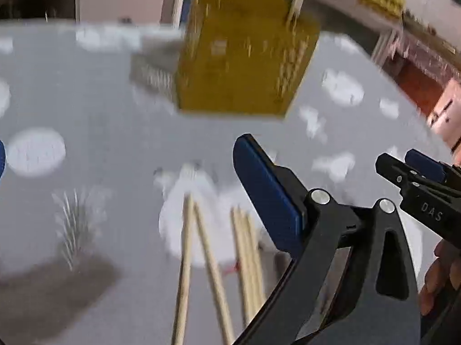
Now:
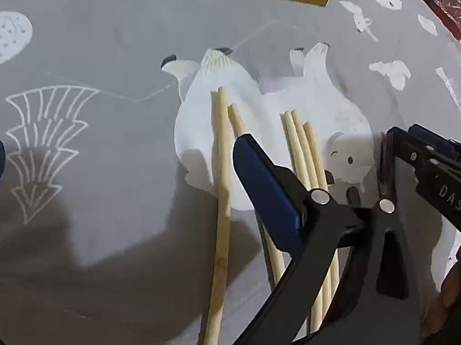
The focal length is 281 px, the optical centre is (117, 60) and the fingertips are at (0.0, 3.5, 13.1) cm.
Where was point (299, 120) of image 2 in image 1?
[242, 211]
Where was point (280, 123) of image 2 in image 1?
[229, 216]
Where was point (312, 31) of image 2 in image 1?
[268, 141]
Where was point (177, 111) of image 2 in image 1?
[161, 207]
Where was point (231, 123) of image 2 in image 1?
[195, 216]
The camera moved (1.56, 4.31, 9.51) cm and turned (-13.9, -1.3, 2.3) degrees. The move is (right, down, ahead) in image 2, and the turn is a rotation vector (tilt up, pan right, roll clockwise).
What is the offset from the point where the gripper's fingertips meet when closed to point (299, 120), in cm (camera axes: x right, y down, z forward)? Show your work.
In image 1: (242, 211)
Lens distortion: significant, but it mostly cancels in the depth
Without the rotation = (242, 211) rotated by (13.9, 1.3, -2.3) degrees = (242, 128)
Parallax in x = 242 - 299 = -57 px
Pixels from centre = 242 - 117 = 125 px
Depth = (focal length * move right - pixels from centre * move ahead) / parallax = (281 * 1.56 - 125 * 9.51) / (-57) = (438.36 - 1188.75) / (-57) = -750.39 / (-57) = 13.2 cm
Right of the camera ~ 10.4 cm
Down from the camera ~ 3.4 cm
Offset = (right, down, depth) - fingertips = (10.4, 3.4, 13.2) - (0.0, 3.5, 13.1) = (10.4, -0.1, 0.1) cm
Between the fingers? no
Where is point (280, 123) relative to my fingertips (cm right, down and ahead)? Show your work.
In image 1: (229, 216)
Lens distortion: too large to triangulate
Depth by eye ~ 14.2 cm
Right of the camera ~ 9.6 cm
Down from the camera ~ 3.7 cm
Offset = (right, down, depth) - fingertips = (9.6, 3.7, 14.2) - (0.0, 3.5, 13.1) = (9.6, 0.2, 1.1) cm
Between the fingers? no
